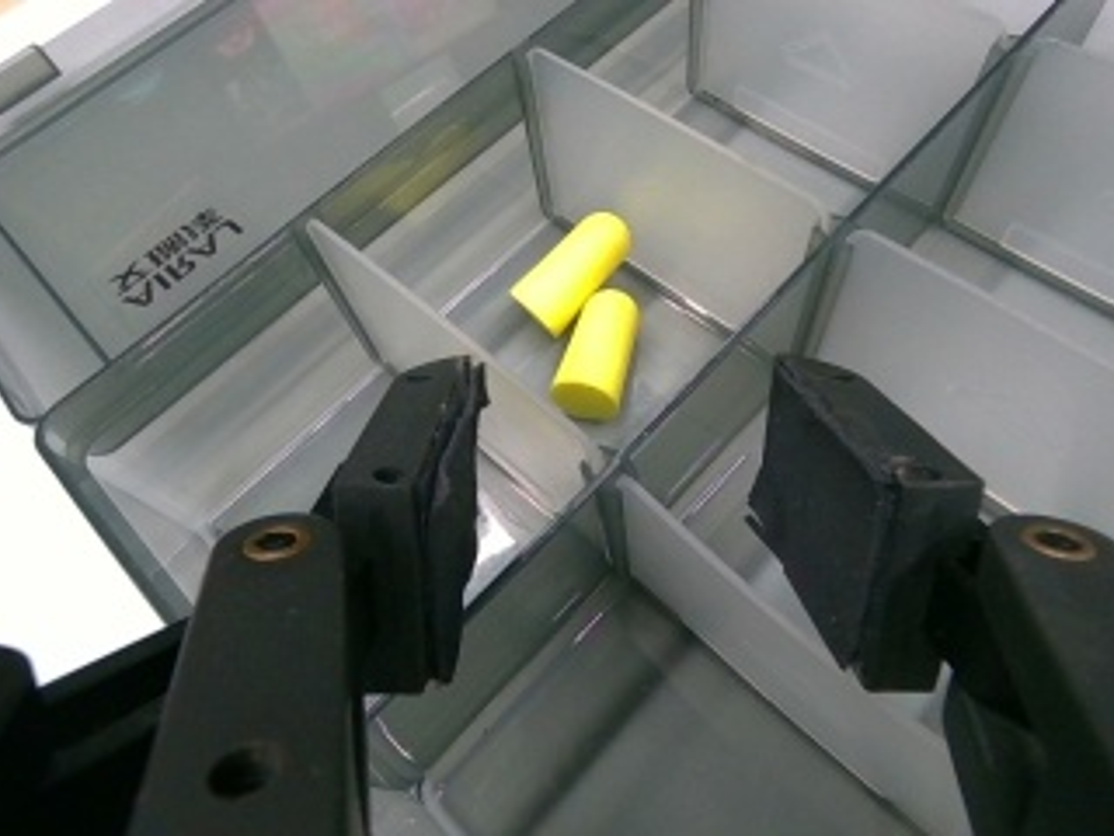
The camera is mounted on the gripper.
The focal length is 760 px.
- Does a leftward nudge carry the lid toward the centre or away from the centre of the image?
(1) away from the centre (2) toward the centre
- 1
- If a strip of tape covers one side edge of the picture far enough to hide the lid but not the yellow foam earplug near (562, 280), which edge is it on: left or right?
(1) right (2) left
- 2
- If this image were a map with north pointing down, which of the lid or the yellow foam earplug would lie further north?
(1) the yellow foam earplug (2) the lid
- 1
